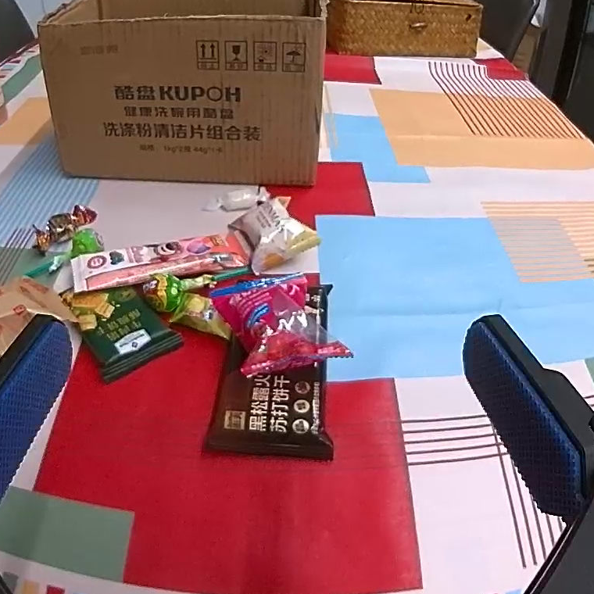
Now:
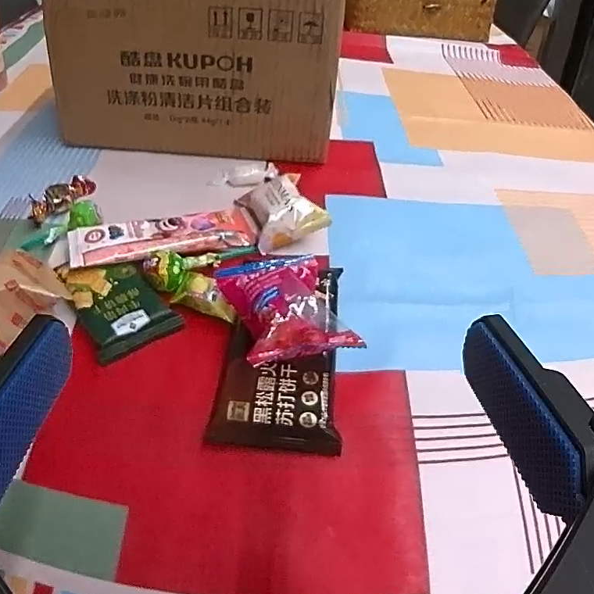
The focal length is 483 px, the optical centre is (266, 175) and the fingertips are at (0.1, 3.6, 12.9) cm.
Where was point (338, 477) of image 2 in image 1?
[332, 480]
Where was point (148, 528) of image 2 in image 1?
[153, 532]
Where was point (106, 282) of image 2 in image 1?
[109, 305]
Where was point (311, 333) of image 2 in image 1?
[300, 345]
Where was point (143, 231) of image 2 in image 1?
[142, 256]
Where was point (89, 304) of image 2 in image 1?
[93, 326]
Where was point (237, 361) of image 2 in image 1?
[233, 374]
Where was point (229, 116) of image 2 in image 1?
[220, 143]
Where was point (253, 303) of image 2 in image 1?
[245, 319]
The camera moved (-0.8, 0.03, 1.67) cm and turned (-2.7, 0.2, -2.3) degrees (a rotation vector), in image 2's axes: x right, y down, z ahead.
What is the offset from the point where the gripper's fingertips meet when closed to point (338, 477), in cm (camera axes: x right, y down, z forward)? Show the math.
Same point in image 1: (332, 480)
Lens distortion: too large to triangulate
Estimated depth ≈ 19.3 cm
Right of the camera ≈ 3.4 cm
Down from the camera ≈ 14.2 cm
From the fingertips = (right, down, depth) − fingertips = (3.4, 14.2, 19.3) − (0.1, 3.6, 12.9) = (3.3, 10.6, 6.4) cm
Would closing now pinch that exact spot? no
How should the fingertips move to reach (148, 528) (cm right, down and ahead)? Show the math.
Same point in image 1: (153, 532)
Lens distortion: too large to triangulate
Estimated depth ≈ 16.7 cm
Right of the camera ≈ -5.2 cm
Down from the camera ≈ 15.7 cm
From the fingertips = (right, down, depth) − fingertips = (-5.2, 15.7, 16.7) − (0.1, 3.6, 12.9) = (-5.3, 12.1, 3.8) cm
Would closing now pinch that exact spot? no
